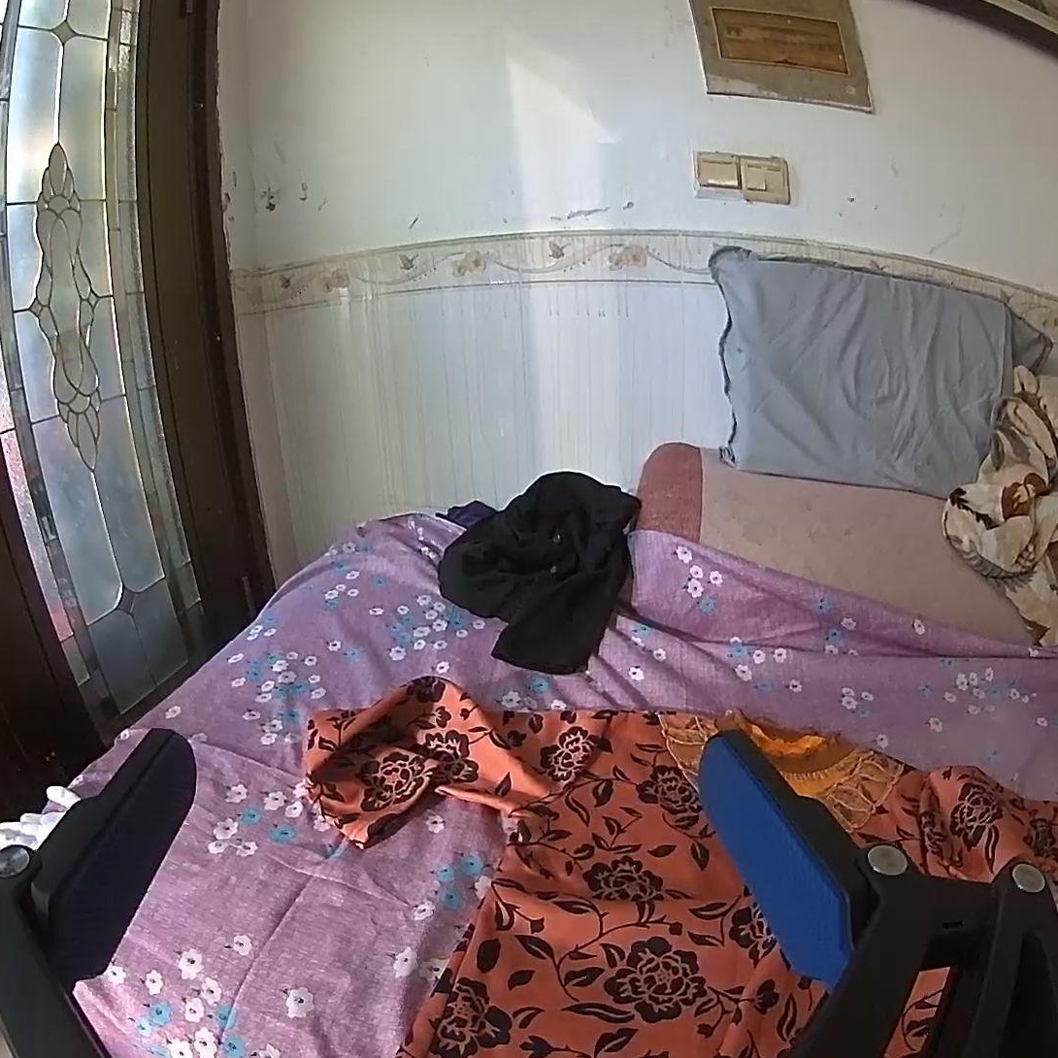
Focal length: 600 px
Would a robot that picked up the black garment seen at (545,566) and carried it to the orange garment seen at (615,1005) need to move it farther from the camera or closer to the camera?
=> closer
Is the black garment seen at (545,566) too wide relative to a 100 mm gripper opening?
=> Yes.
Assuming the orange garment seen at (615,1005) stays put, should the black garment seen at (545,566) be carried down or up in the picture to reach it?
=> down
